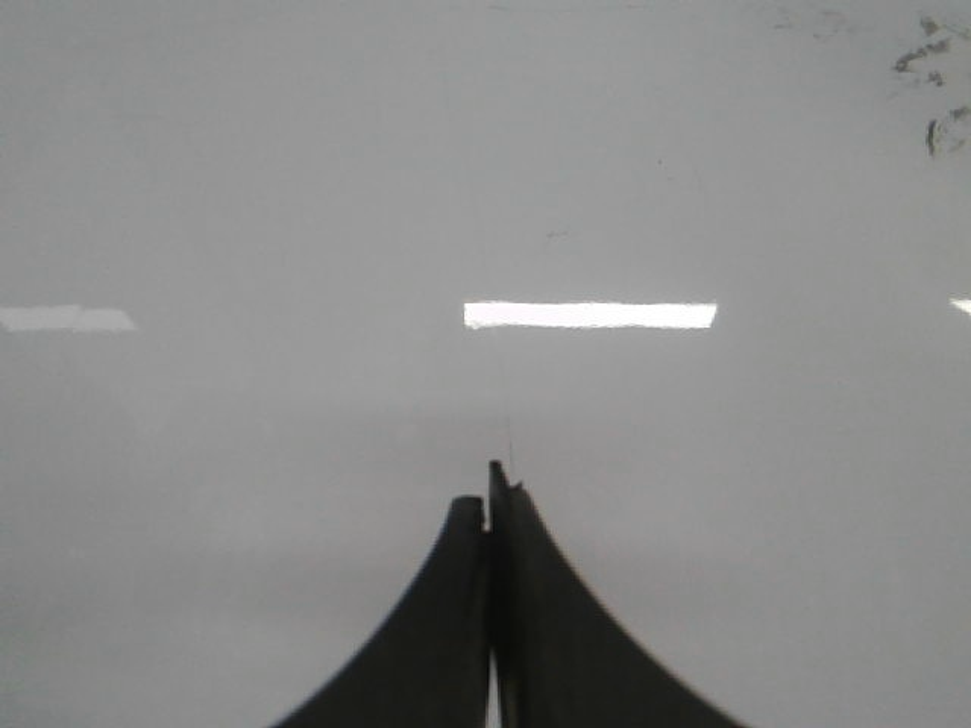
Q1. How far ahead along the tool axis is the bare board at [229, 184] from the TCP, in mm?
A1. around 232 mm

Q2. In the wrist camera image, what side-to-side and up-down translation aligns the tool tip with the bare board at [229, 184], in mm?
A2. 114 mm left, then 22 mm up

